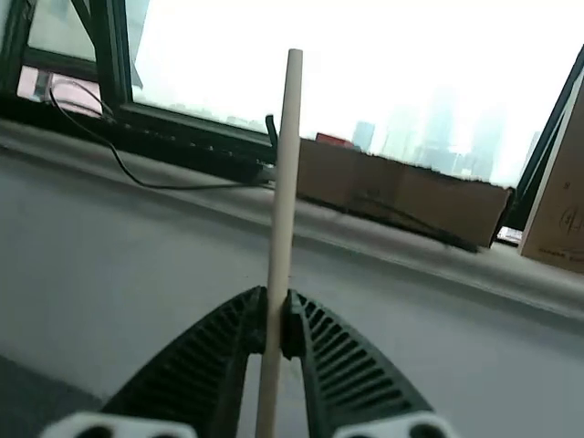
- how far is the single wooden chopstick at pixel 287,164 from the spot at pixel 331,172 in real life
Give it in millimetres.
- Approximately 206 mm.
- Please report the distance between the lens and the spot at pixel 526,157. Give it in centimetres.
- The depth is 61.8 cm.
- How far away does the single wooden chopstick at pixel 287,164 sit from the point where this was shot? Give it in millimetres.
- It's about 130 mm away.
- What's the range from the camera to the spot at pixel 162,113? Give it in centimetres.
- I'd say 78.2 cm.
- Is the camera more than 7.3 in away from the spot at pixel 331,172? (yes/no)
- Yes
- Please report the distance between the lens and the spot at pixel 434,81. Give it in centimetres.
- Its depth is about 62.5 cm.
